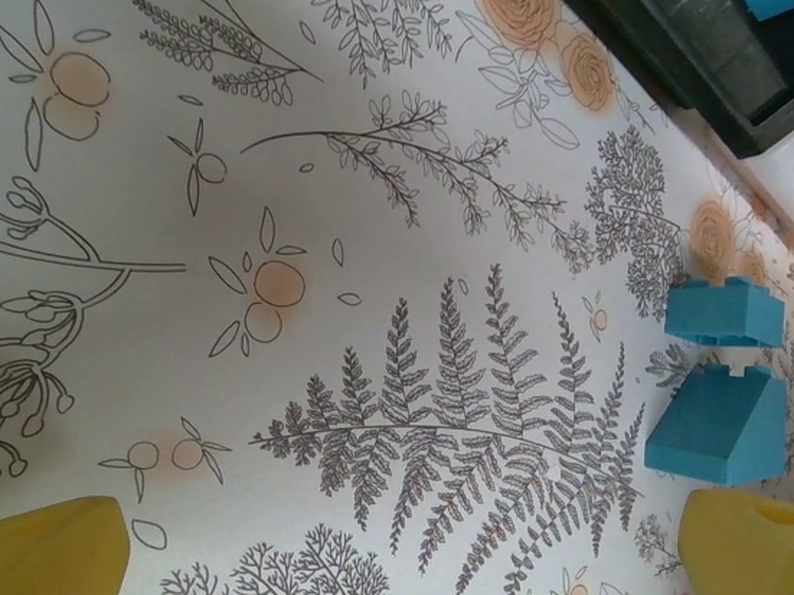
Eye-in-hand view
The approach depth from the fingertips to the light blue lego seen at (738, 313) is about 11.8 centimetres.
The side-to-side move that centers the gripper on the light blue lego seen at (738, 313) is 12.7 centimetres to the right.
